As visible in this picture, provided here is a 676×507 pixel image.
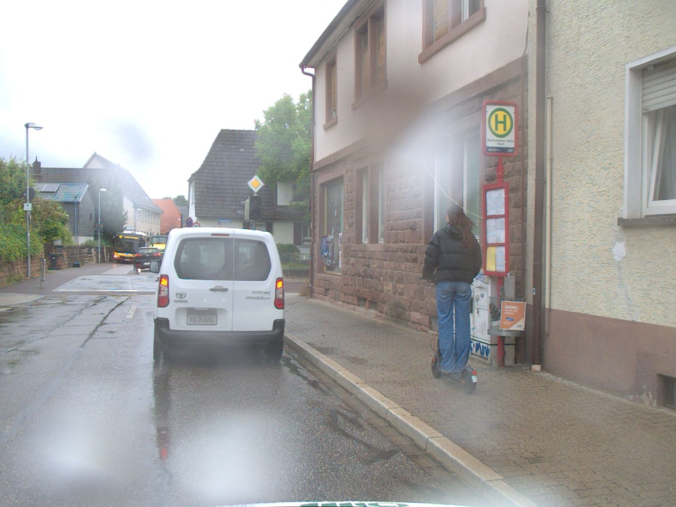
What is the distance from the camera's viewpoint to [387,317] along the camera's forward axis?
13.5 m

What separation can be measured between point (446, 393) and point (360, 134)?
938cm

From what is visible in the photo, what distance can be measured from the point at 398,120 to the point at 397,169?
88 centimetres

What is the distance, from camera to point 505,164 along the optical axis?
905 cm

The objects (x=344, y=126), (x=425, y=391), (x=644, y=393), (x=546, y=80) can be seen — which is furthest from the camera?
(x=344, y=126)

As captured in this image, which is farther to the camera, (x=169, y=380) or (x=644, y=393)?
(x=169, y=380)

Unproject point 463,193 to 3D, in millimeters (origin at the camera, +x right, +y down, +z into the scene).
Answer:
(1937, -883, 10611)

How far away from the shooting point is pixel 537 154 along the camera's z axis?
8.23 m

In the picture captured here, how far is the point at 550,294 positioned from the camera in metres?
7.89

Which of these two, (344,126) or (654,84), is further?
(344,126)

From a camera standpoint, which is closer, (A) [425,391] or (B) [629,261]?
(B) [629,261]

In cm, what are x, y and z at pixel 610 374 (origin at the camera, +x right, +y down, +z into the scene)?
(269, 114, 683)

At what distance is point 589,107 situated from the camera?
724 centimetres

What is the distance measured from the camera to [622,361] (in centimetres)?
673

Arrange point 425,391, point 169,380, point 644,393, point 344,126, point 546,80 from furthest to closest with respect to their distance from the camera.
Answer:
point 344,126, point 169,380, point 546,80, point 425,391, point 644,393

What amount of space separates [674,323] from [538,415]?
4.56 ft

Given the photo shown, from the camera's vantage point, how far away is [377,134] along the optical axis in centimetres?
1404

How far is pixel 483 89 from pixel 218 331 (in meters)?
4.79

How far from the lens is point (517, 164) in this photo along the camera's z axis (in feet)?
28.4

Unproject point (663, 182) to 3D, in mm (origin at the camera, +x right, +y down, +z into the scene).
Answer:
(3099, -644, 6572)

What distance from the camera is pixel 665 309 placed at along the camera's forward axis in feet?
20.3

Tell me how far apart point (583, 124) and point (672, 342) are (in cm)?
243

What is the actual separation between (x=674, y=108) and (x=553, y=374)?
9.64ft
